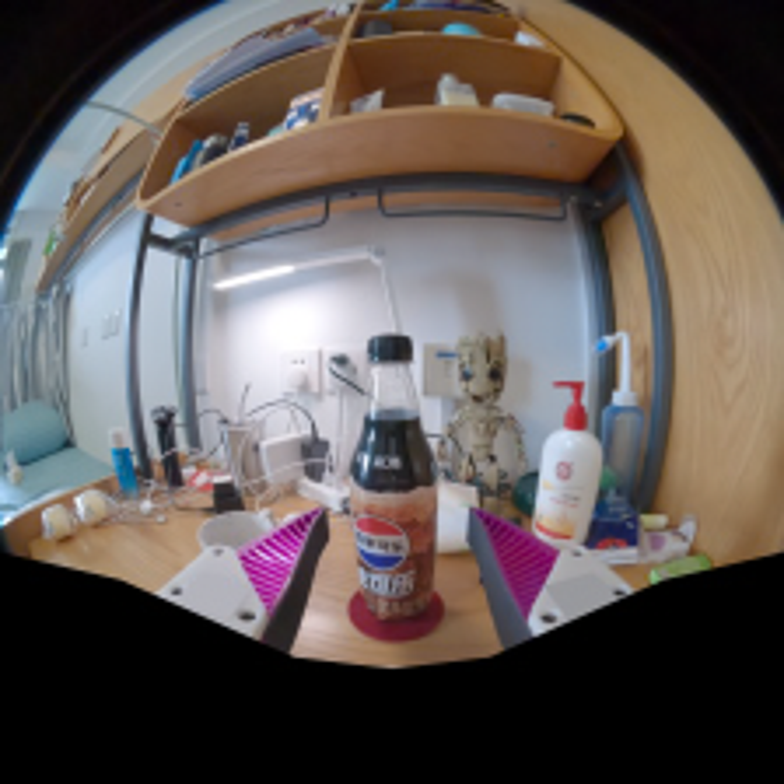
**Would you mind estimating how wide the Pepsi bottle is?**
Best guess: 5.3 centimeters.

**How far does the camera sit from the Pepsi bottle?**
It's roughly 18.0 centimeters from the lens.

